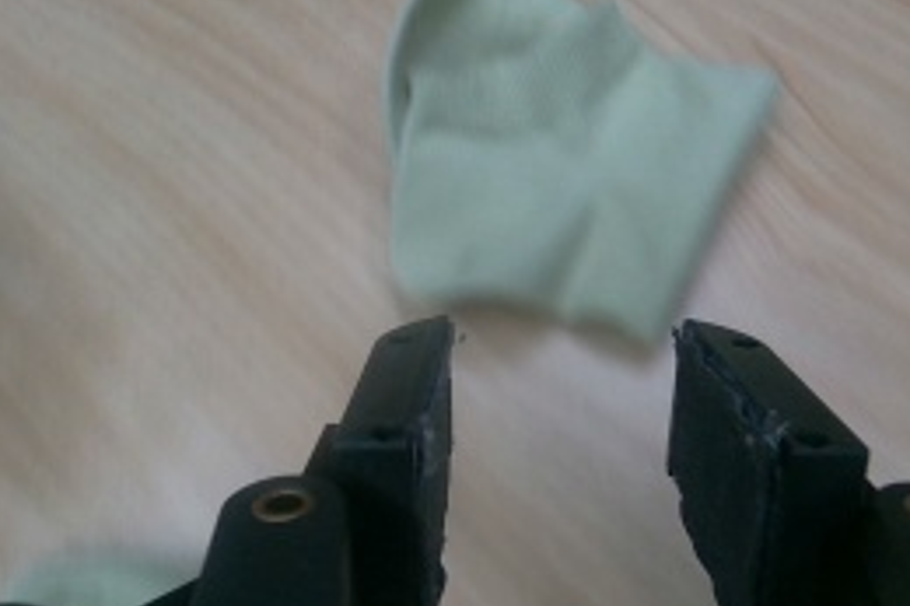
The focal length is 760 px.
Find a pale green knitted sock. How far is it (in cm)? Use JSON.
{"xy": [568, 138], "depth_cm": 20.7}
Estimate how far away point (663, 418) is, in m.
0.175
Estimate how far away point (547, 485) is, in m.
0.171
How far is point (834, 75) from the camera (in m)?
0.210
